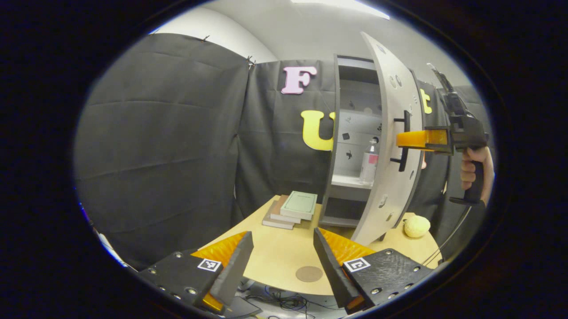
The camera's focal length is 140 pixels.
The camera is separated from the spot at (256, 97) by 1139 millimeters.
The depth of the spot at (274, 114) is 1118 millimeters.
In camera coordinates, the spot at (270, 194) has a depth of 1197 millimeters.
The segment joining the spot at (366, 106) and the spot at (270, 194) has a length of 1069 millimeters.
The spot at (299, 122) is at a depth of 1069 millimeters.
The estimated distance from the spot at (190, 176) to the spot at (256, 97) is 930 millimeters.
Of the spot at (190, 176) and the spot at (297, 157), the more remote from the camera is the spot at (297, 157).
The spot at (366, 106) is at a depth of 719 millimeters.
